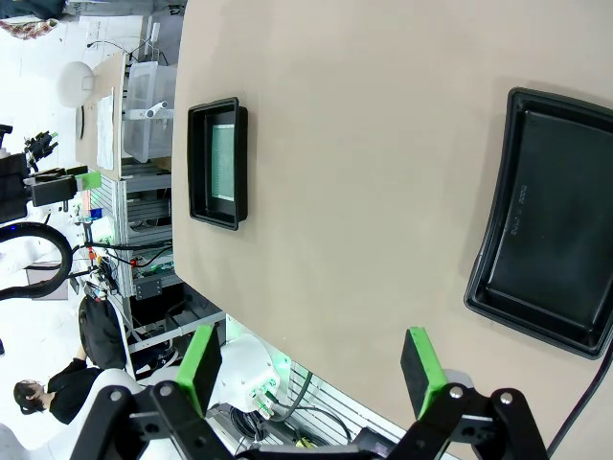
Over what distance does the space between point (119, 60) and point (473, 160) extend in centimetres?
149.3

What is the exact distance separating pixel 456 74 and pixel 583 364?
0.965 ft

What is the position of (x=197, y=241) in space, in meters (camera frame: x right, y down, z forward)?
(-0.204, 0.002, 0.626)

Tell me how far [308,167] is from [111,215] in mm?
1437

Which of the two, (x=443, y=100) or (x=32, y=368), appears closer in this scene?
(x=443, y=100)

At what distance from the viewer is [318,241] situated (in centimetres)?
42.1

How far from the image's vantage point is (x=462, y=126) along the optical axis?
27.7cm

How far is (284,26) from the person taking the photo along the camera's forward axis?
39.1 centimetres

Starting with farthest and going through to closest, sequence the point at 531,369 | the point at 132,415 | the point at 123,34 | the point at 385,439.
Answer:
the point at 123,34 → the point at 385,439 → the point at 531,369 → the point at 132,415

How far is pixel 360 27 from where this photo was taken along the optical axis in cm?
32.2

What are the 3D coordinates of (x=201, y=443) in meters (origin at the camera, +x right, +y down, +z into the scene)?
(-0.027, 0.053, 0.075)

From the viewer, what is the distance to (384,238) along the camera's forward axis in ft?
1.17

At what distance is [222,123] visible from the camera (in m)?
0.51

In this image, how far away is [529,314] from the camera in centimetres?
24.6

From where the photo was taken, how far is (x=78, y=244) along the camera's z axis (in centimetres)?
139.4

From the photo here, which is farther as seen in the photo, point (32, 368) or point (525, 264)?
point (32, 368)

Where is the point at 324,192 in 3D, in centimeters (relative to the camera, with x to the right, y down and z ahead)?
(2.2, -5.6, 40.1)

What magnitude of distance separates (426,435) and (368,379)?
0.35 m

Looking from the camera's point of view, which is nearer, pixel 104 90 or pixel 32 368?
pixel 104 90

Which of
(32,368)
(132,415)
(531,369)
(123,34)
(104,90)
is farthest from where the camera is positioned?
(123,34)

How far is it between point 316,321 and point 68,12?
7.306 ft

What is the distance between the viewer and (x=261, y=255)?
0.50m

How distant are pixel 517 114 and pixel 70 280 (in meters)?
2.83
